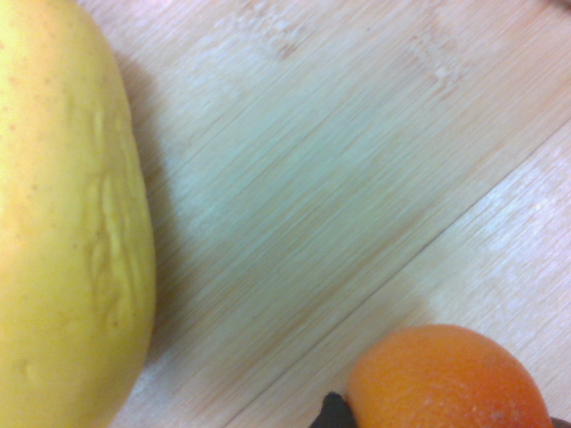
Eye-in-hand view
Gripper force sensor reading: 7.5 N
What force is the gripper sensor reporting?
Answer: The gripper force sensor reads 7.5 N.
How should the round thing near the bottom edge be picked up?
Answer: Grip gently around its sides.
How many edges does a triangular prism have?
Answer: A triangular prism has nine edges.
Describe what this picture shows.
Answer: A close-up view of a light wooden surface with a large, wrinkled yellow fruit on the left and a round orange fruit at the bottom right, near a dark tip.
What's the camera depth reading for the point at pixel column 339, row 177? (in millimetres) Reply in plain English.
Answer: Around 187 mm.
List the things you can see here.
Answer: A large yellow fruit, an orange citrus fruit, small dark parts beside it, and a wooden surface.
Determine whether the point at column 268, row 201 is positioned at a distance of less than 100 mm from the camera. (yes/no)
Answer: no
